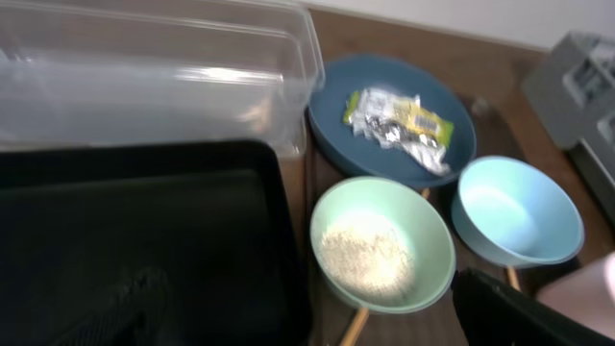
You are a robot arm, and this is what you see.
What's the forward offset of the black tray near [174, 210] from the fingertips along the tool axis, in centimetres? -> 16.8 centimetres
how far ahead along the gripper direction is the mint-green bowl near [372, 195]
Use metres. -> 0.188 metres
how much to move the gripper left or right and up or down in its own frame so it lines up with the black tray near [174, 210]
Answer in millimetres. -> 123 millimetres left; 82 millimetres down
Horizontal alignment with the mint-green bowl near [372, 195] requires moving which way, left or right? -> right
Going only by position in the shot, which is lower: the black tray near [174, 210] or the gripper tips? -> the gripper tips
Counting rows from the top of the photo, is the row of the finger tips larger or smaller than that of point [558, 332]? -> smaller
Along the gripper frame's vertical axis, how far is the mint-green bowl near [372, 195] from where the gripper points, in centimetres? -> 7.8 centimetres down
